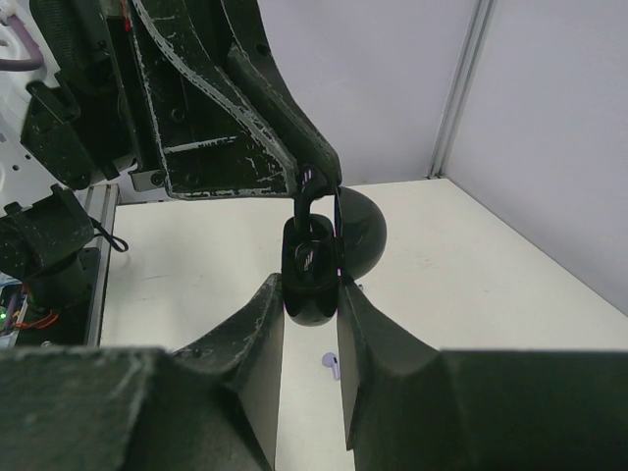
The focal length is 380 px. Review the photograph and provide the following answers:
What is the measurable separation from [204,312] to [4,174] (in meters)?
0.253

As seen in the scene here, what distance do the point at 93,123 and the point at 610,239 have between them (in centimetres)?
69.0

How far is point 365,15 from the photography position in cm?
69.6

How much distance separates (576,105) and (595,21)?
0.118m

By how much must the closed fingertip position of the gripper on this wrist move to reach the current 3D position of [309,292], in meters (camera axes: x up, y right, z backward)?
(-0.001, -0.001, 0.021)

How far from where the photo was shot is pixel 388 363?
65 mm

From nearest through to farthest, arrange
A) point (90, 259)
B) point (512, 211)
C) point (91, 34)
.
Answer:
1. point (91, 34)
2. point (90, 259)
3. point (512, 211)

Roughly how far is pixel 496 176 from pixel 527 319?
0.355 meters

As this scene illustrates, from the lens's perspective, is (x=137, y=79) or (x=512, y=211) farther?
(x=512, y=211)

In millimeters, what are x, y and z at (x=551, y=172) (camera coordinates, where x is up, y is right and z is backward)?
(115, 412, -659)

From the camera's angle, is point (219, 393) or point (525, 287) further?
point (525, 287)

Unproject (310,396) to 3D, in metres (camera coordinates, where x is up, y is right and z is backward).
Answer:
(-0.168, -0.005, -0.403)

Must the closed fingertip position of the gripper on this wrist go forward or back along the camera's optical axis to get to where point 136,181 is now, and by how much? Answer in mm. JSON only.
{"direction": "forward", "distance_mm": 32}

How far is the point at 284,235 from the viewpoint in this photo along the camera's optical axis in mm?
143

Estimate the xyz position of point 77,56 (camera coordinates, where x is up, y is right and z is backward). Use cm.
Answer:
(11.0, -14.5, -22.9)

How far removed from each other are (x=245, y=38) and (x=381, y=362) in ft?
0.537

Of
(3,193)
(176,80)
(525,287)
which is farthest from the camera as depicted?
(525,287)

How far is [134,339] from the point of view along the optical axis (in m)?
0.442

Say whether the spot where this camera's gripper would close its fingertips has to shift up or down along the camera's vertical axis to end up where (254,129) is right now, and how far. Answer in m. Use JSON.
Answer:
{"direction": "up", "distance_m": 0.058}

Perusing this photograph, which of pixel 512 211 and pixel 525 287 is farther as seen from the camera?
pixel 512 211

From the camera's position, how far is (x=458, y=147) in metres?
0.871

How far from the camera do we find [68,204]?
0.411 m

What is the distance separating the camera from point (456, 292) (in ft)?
1.832

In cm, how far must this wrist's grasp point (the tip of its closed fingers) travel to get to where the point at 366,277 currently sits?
42.9

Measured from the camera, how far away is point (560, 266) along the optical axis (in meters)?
0.640

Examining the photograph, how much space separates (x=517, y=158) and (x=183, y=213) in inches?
24.72

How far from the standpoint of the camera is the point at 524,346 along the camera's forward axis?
0.485 meters
